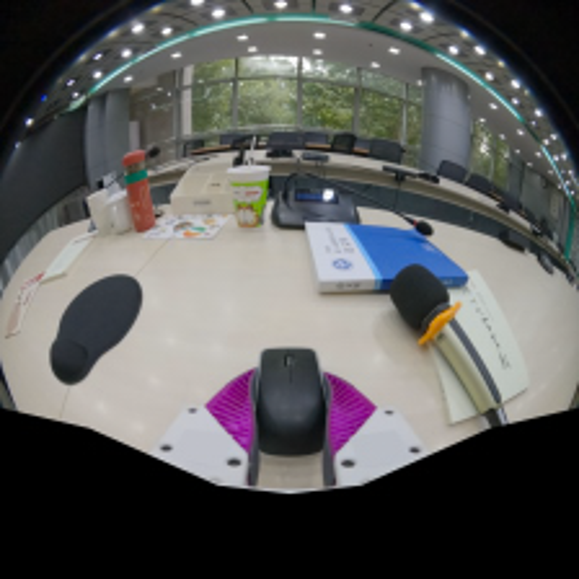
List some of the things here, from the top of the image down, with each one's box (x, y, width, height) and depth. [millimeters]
1. black office chair: [331, 132, 26, 23], 2267 mm
2. black office chair: [305, 132, 23, 13], 3724 mm
3. black office chair: [220, 134, 26, 13], 3564 mm
4. black office chair: [354, 137, 18, 18], 3758 mm
5. black office chair: [370, 140, 36, 23], 2378 mm
6. red bottle: [121, 150, 34, 83], 398 mm
7. black office chair: [437, 160, 31, 24], 2304 mm
8. green and white cup: [227, 165, 44, 65], 407 mm
9. beige box: [171, 168, 64, 47], 557 mm
10. black conference microphone: [302, 173, 132, 62], 420 mm
11. white mug: [106, 191, 26, 44], 462 mm
12. colorful sticker sheet: [145, 215, 85, 25], 504 mm
13. blue and white book: [305, 222, 163, 70], 357 mm
14. black conference microphone: [390, 264, 117, 162], 230 mm

